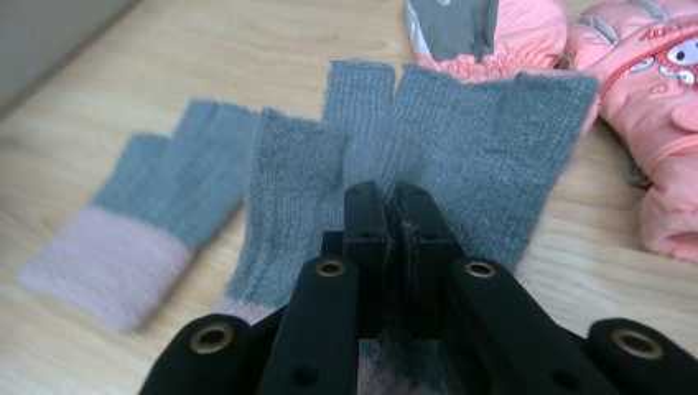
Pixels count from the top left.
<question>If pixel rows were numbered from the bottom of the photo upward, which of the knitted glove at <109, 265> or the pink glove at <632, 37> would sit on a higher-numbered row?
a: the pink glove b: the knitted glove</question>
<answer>a</answer>
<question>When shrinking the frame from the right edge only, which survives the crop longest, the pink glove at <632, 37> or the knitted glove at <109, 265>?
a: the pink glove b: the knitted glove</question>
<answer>b</answer>
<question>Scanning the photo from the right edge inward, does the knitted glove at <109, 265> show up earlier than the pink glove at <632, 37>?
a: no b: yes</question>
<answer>a</answer>
